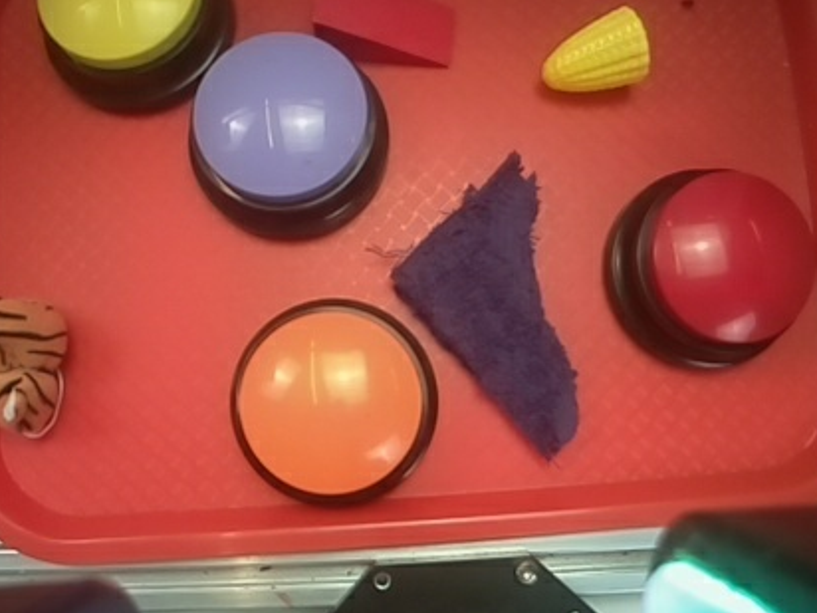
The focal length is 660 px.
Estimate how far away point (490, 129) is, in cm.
29.8
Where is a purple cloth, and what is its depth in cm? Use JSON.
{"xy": [494, 298], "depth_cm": 28.2}
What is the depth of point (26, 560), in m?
0.285
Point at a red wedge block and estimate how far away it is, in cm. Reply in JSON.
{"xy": [385, 20], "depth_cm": 29.3}
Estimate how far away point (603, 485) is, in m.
0.290
